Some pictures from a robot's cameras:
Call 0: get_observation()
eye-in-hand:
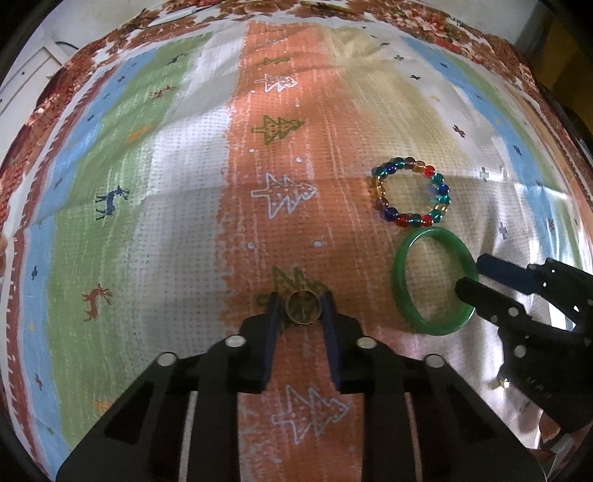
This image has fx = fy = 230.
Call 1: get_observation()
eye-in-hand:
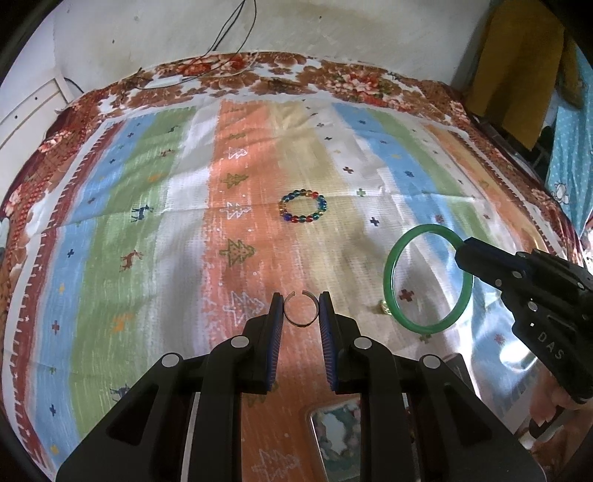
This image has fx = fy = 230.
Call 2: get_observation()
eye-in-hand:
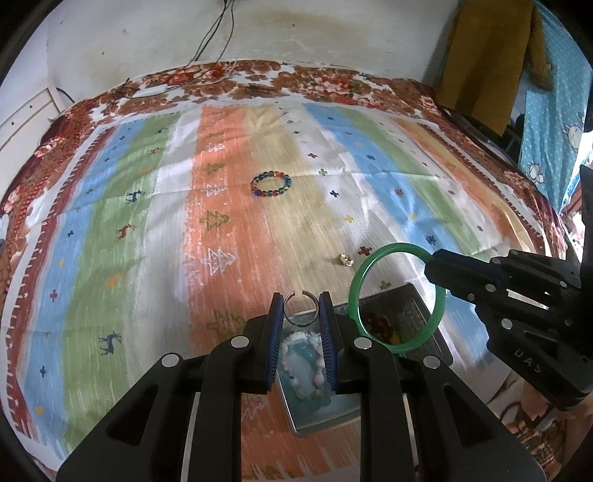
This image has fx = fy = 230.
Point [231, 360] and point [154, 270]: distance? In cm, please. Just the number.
22.2
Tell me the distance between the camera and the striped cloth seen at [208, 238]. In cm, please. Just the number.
27.6
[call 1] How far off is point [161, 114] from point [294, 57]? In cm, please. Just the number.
57.0
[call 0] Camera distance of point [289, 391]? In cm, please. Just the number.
10.3
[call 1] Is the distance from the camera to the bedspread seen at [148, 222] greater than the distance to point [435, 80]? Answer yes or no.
no
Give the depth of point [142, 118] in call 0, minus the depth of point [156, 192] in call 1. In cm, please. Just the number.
-12.0
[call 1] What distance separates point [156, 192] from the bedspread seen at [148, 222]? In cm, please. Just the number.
5.9
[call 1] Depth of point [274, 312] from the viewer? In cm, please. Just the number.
10.1
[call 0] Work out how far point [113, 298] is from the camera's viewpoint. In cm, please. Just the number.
11.0
